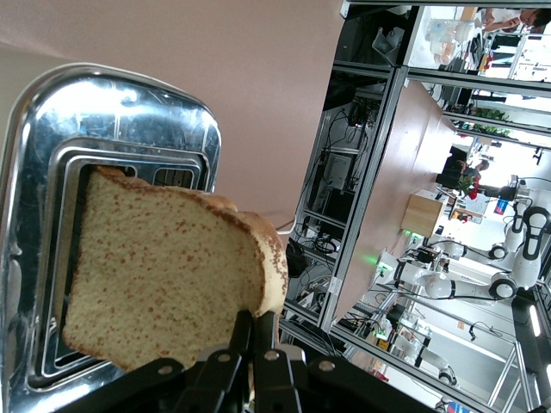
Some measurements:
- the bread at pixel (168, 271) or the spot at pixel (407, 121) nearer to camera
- Between the bread at pixel (168, 271) and the spot at pixel (407, 121), the lens is nearest to the bread at pixel (168, 271).
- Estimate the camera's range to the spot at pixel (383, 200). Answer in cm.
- The range from the camera to the spot at pixel (383, 200) is 156.3 cm.
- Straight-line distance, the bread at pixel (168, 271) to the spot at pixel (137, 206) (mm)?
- Going straight from the bread at pixel (168, 271) to the spot at pixel (137, 206) covers 38 mm.
